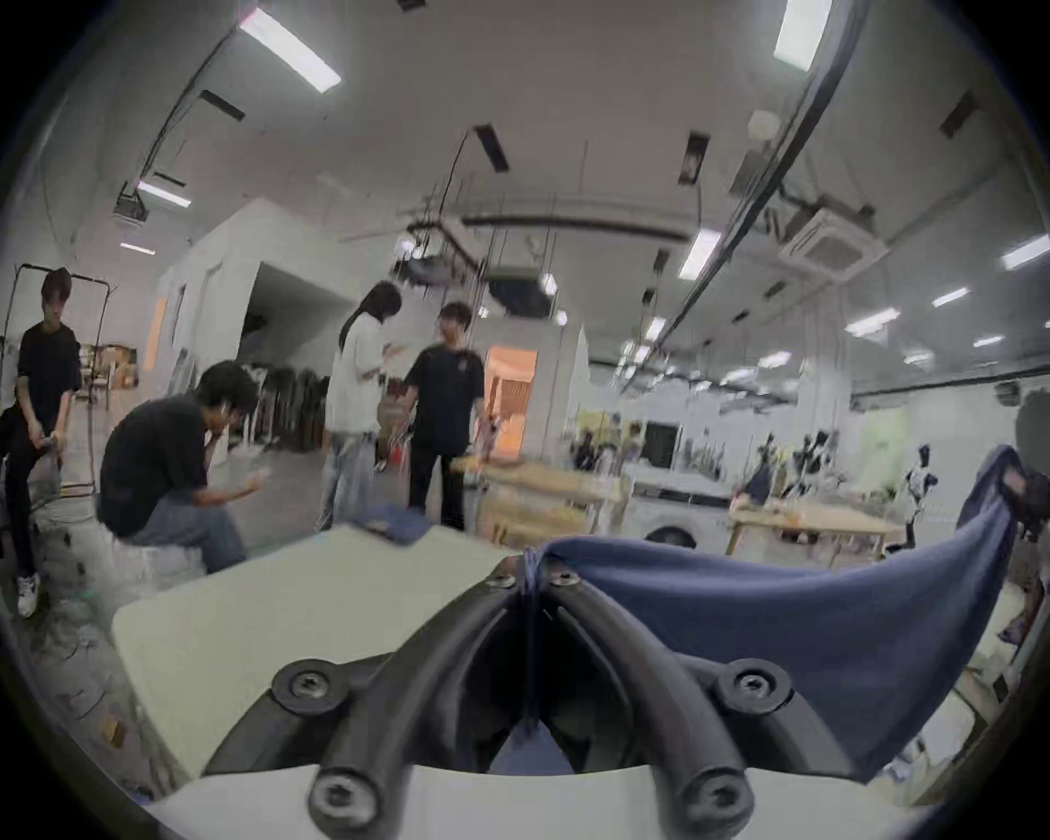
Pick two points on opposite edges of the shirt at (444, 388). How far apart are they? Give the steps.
Physical span ≈ 71.2 cm
Opposite edges: (425, 445), (457, 351)
Span in the image = √((457 - 425)² + (445 - 351)²) = 99 px
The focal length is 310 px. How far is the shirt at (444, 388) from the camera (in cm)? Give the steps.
Depth = focal length · physical span / span in the image = 310 · 71.2 / 99 = 222.9 cm
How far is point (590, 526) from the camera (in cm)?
194.6
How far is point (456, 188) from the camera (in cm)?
518.1
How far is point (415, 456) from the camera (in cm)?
214.3
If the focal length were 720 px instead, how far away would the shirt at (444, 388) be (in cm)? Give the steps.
Depth = focal length · physical span / span in the image = 720 · 71.2 / 99 = 517.8 cm
